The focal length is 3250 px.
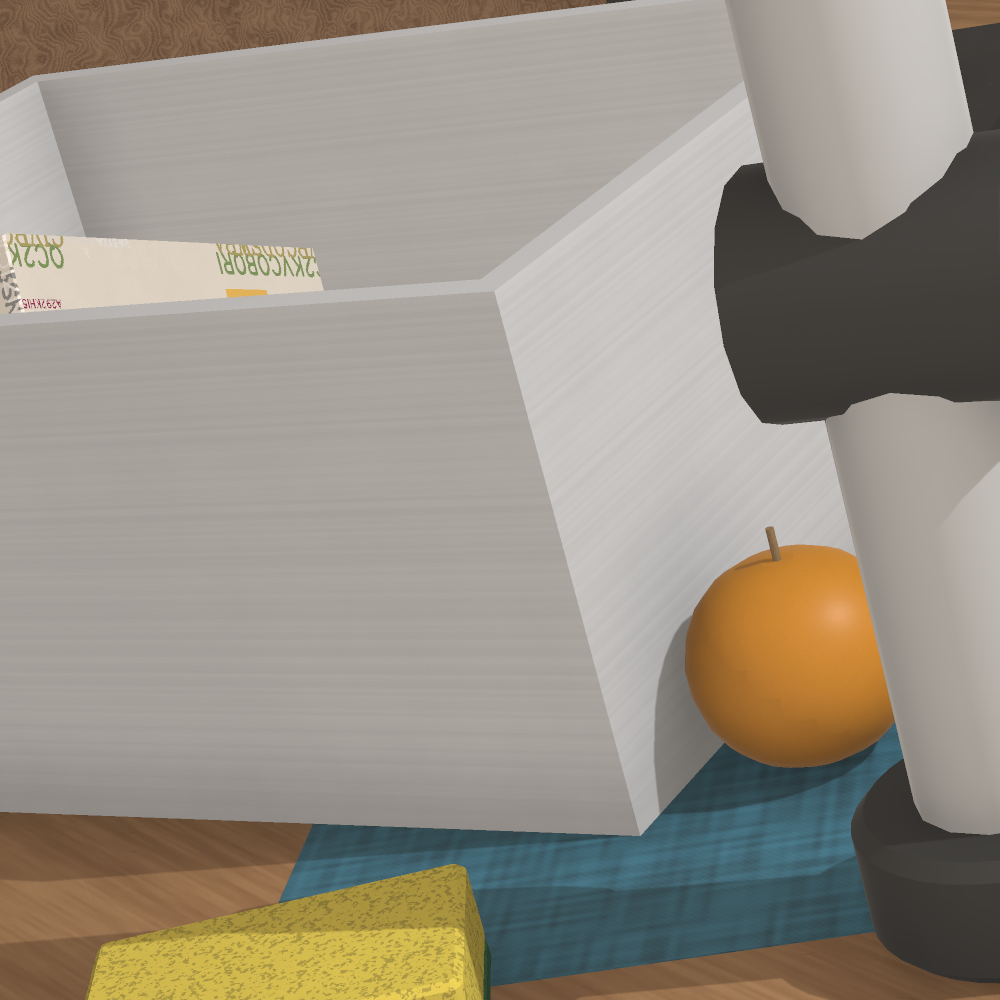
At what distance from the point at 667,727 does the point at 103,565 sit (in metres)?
0.184

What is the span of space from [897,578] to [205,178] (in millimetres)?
563

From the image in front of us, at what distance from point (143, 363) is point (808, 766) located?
228mm

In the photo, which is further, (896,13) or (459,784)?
(459,784)

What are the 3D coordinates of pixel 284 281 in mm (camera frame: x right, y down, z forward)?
(-79, -80, 1192)

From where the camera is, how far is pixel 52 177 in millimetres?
1322

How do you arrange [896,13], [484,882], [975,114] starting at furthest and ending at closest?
[975,114], [484,882], [896,13]

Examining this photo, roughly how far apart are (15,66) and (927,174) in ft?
3.398

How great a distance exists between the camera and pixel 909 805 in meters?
0.839

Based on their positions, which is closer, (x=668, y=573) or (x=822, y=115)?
(x=822, y=115)

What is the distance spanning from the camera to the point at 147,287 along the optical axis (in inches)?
44.02

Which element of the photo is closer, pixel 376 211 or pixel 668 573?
pixel 668 573

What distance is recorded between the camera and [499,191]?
122.6 cm

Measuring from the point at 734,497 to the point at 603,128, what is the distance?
243mm

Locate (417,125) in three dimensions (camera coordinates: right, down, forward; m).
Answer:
(-0.031, -0.142, 1.232)

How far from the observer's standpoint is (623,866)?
925 millimetres

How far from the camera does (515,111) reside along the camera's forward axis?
1.207 m

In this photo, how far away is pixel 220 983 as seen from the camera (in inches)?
33.68

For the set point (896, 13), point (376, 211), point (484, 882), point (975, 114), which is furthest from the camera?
point (975, 114)

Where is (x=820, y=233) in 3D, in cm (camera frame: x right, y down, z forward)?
(7.5, -6.3, 76.3)

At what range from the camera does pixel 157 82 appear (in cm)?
128.5

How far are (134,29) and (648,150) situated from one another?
63.1cm

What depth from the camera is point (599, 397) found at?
3.040ft
